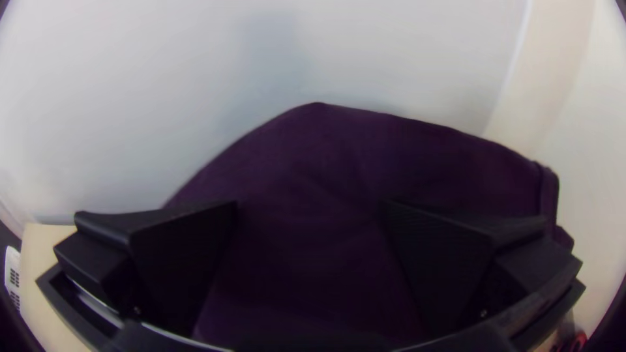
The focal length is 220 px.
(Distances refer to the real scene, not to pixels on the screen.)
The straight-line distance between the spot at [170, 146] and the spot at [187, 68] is 5 inches.
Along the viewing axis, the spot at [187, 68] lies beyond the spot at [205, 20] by 1 inch.
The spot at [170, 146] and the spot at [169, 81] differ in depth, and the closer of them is the spot at [169, 81].
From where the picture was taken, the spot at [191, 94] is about 9 inches away.
